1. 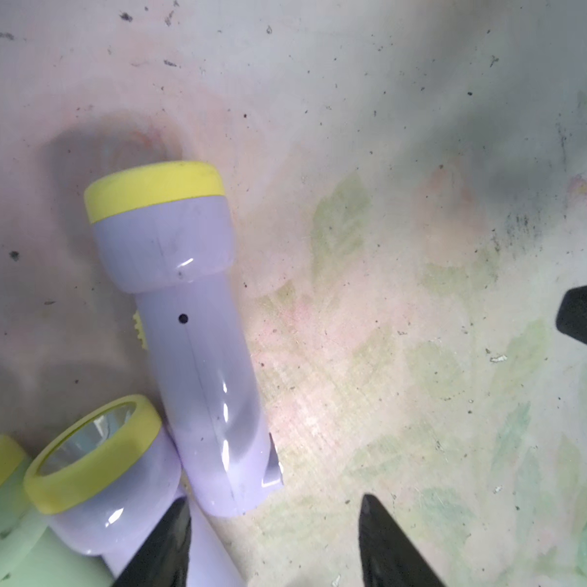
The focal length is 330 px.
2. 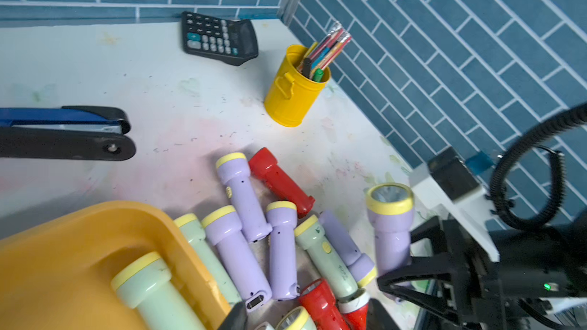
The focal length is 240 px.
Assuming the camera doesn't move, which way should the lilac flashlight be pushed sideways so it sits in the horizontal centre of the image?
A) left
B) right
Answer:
A)
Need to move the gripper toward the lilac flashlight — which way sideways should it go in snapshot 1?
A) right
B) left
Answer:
B)
